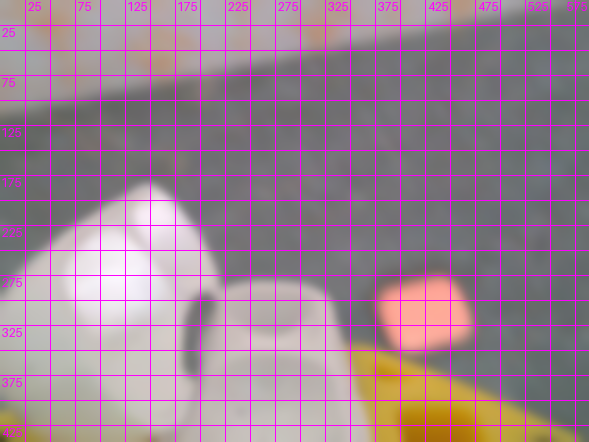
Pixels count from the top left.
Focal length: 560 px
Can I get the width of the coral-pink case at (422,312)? 6.2 cm.
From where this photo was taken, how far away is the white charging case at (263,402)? 6.3 cm.
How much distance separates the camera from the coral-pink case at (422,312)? 36.8 cm.
